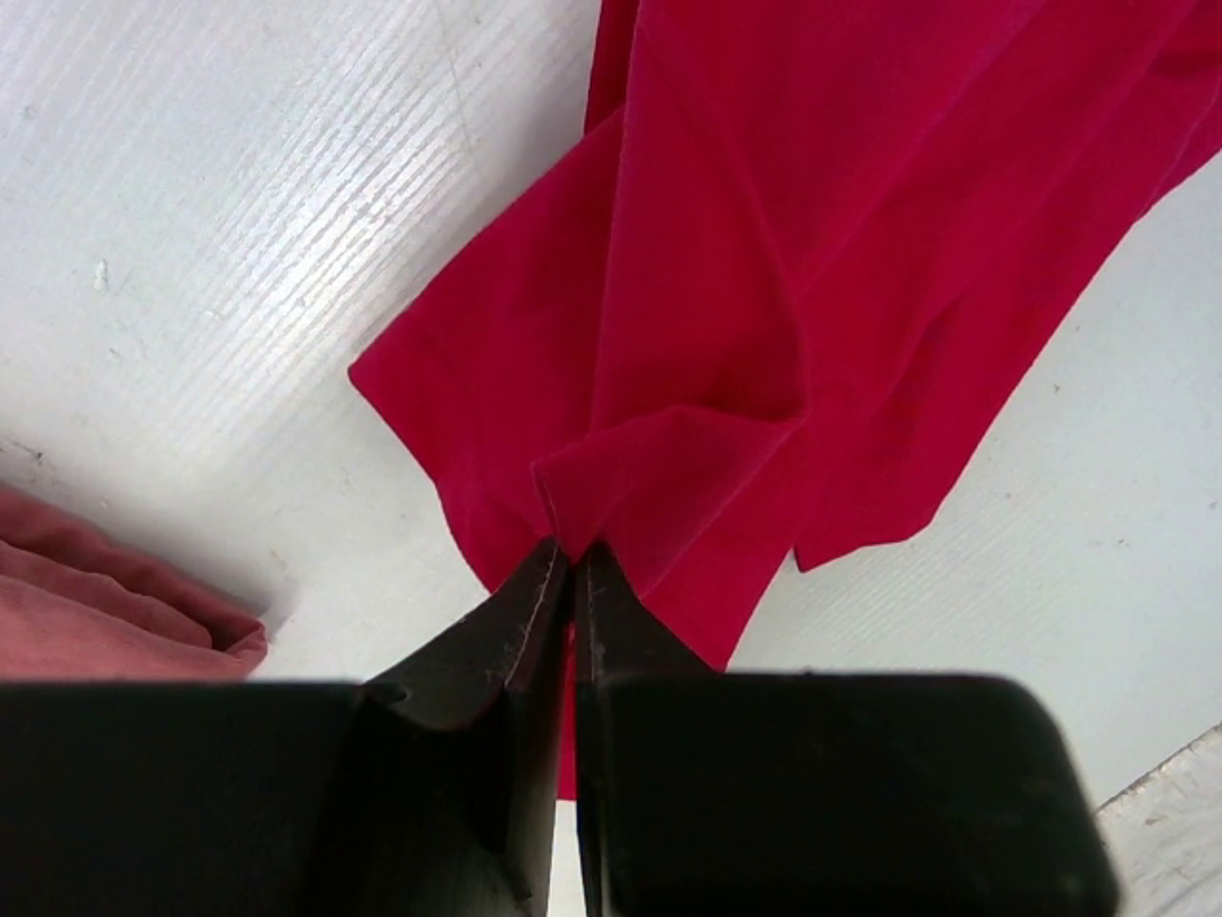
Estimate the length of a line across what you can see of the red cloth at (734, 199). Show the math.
Physical size: about 15.1 cm
Edge pixels: (591, 87), (999, 405)
Apparent size = sqrt((999 - 591)^2 + (405 - 87)^2) = 517 px
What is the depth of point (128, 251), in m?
0.193
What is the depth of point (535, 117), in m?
0.192
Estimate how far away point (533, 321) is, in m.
0.196
